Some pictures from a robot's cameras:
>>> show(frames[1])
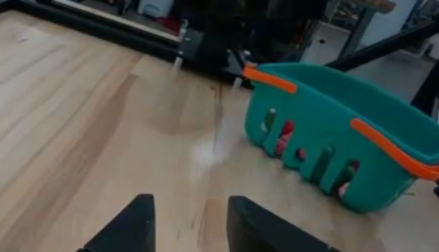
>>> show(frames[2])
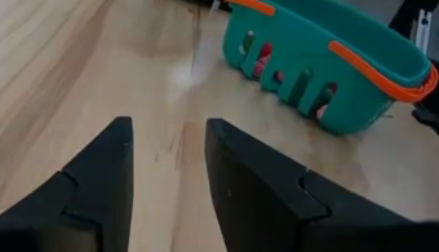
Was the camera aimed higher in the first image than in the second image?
yes
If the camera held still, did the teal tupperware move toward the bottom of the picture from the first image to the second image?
no
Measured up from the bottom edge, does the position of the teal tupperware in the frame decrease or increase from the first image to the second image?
increase
